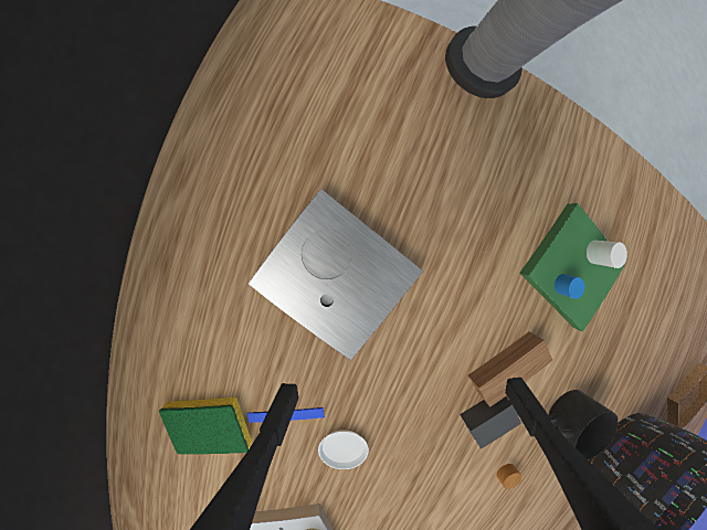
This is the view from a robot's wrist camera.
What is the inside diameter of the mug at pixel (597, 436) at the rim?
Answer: 0.073 m
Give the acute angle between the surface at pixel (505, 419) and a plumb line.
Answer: 90°
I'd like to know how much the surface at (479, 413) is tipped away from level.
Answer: 90°
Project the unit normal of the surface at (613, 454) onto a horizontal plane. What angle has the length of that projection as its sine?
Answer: 82°
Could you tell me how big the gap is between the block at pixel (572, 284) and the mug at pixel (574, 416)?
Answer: 0.096 m
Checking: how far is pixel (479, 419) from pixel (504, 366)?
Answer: 0.070 m
